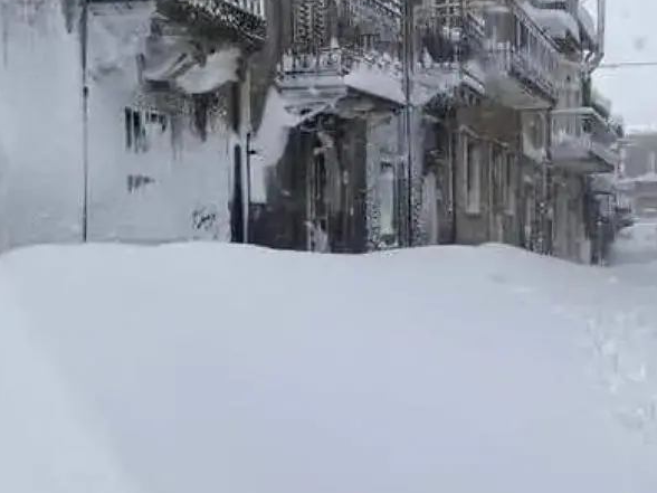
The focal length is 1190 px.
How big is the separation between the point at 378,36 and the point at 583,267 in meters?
8.58

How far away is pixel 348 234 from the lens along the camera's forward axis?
16656mm

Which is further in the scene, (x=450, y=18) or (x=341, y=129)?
(x=450, y=18)

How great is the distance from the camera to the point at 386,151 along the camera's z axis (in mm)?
18671

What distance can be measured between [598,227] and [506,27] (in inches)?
1119

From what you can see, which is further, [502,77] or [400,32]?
[502,77]

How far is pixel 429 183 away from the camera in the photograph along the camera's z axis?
2100 cm

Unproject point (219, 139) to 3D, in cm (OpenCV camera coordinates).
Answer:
(-112, -111, 1241)

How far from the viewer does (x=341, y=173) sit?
54.3 ft

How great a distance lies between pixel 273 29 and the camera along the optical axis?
1387 centimetres

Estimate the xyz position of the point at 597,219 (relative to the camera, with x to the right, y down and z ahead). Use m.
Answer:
(10.86, -1.09, 47.72)

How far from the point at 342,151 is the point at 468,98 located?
531 centimetres

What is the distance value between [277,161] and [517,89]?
10297 millimetres

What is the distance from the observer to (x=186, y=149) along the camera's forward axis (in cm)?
1170

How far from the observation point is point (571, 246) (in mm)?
39237

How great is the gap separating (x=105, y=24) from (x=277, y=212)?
454 cm

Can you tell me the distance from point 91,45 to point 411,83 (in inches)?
390

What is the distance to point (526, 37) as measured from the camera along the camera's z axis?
22.6 metres

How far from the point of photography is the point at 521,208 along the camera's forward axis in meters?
28.8

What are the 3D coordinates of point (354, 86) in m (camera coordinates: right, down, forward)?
(0.31, -1.85, 13.90)
